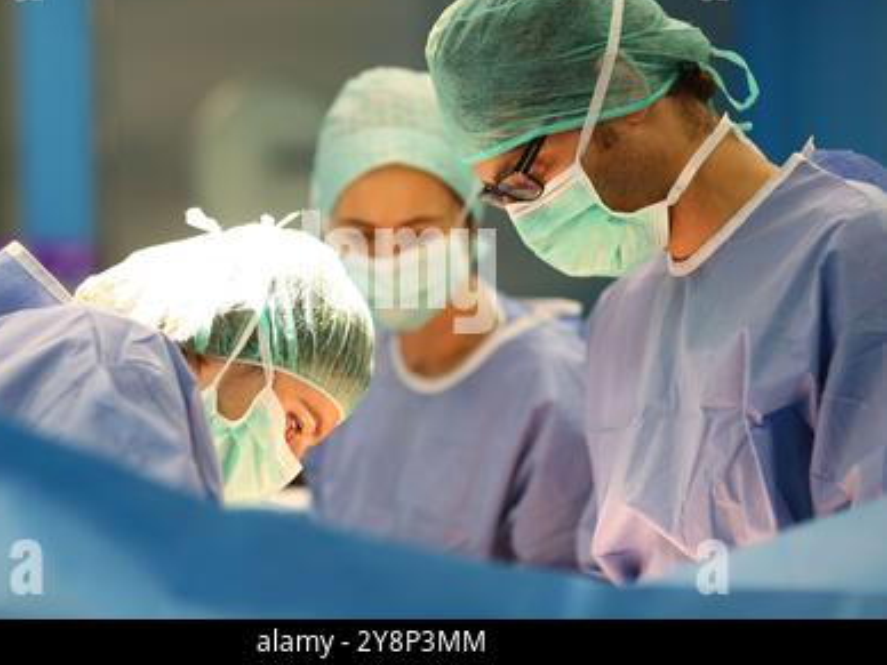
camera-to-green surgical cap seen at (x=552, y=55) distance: 218 cm.
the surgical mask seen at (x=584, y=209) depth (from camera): 224 cm.
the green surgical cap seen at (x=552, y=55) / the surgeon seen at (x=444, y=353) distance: 77 cm.
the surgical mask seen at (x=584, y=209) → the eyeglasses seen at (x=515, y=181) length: 6 cm.
